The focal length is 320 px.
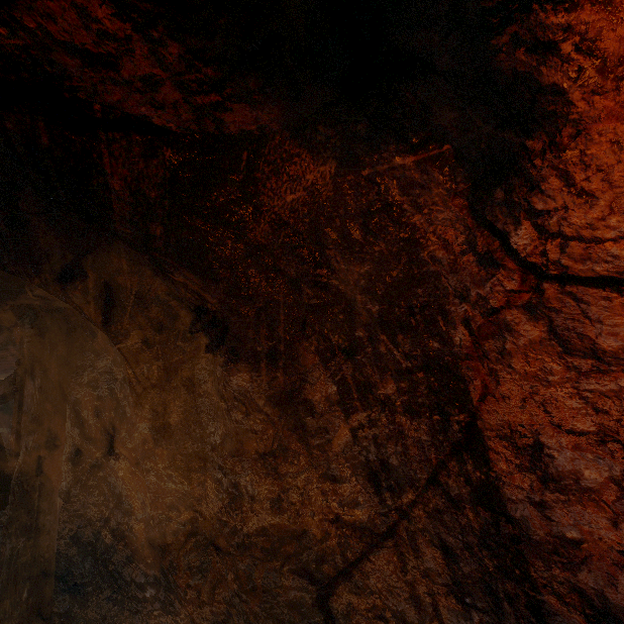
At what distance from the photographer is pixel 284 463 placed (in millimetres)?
2027

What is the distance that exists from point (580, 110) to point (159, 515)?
11.1 ft

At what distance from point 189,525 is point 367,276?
2234mm

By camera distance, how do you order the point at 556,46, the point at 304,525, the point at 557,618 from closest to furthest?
the point at 556,46, the point at 557,618, the point at 304,525

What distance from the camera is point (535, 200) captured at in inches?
56.1

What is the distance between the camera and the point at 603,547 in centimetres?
127

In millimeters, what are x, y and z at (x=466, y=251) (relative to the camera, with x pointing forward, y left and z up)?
(1664, -790, 306)

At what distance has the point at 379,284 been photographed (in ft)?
6.30

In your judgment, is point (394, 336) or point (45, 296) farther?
point (45, 296)

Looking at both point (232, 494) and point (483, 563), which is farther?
point (232, 494)

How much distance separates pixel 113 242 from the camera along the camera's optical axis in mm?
2254

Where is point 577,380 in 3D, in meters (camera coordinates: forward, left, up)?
(1.35, -1.09, -0.28)

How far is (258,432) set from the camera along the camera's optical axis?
2.08m

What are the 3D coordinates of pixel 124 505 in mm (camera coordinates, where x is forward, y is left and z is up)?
(3144, 1851, -1910)

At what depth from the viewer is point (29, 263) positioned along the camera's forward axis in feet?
7.11

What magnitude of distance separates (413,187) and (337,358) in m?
1.08

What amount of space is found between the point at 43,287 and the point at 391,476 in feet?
8.87

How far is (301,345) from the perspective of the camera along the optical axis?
2.08m

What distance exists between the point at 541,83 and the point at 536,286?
0.79 meters

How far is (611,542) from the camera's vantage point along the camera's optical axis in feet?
4.12

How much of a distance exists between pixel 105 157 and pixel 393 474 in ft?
7.13

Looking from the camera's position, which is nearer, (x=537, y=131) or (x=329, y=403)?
(x=537, y=131)

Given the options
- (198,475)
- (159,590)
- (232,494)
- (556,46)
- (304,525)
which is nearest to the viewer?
(556,46)
